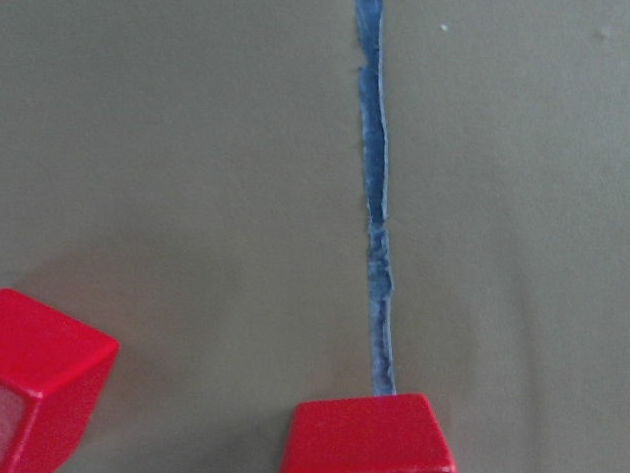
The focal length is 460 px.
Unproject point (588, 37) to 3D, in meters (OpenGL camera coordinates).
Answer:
(0.116, 0.084, -0.195)

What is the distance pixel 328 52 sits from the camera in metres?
0.203

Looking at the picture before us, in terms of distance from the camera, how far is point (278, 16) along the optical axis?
20.4 centimetres

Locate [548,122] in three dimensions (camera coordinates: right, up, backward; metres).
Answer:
(0.100, 0.049, -0.198)

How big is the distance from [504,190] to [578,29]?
74 millimetres

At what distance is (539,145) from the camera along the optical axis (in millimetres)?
198

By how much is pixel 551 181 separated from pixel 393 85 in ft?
0.260

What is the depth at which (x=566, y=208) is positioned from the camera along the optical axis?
0.653ft

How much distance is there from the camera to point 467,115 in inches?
7.87

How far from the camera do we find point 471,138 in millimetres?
200

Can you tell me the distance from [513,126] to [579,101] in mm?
29

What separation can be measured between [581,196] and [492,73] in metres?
0.065

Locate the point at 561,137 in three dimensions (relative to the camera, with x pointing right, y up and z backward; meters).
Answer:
(0.105, 0.043, -0.198)

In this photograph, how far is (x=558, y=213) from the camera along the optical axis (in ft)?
0.654

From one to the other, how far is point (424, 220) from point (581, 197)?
0.067 m

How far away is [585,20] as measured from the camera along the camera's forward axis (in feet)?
0.640

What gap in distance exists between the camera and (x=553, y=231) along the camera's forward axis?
0.655ft

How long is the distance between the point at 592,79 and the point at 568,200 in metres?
0.052
